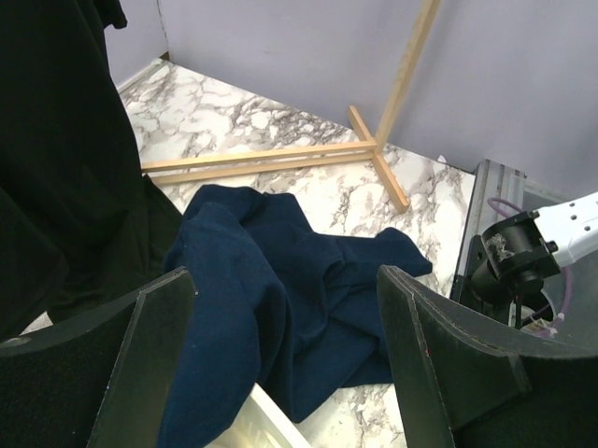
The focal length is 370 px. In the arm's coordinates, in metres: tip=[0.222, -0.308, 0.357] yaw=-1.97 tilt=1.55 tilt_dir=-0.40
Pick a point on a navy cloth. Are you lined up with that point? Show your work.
Navy cloth: at (285, 319)
Spot straight below the gripper: (267, 431)
Error right in the image ≈ 0.009 m
Error up in the image ≈ 0.057 m
Image right, in the arm's axes = (cos(yaw), sin(yaw)) = (cos(-1.97), sin(-1.97)) = (-0.389, -0.921)
Image up, in the arm's axes = (-sin(yaw), cos(yaw)) = (0.921, -0.389)
Move = error right * image right + error up * image up = 0.009 * (-0.389, -0.921) + 0.057 * (0.921, -0.389) = (0.049, -0.030) m
New position = tip + move = (0.222, -0.308) + (0.049, -0.030) = (0.271, -0.338) m
Distance to move = sqrt(0.049^2 + (-0.030)^2) = 0.057 m
Lined up (within 0.02 m)? 0.057 >= 0.02, so no
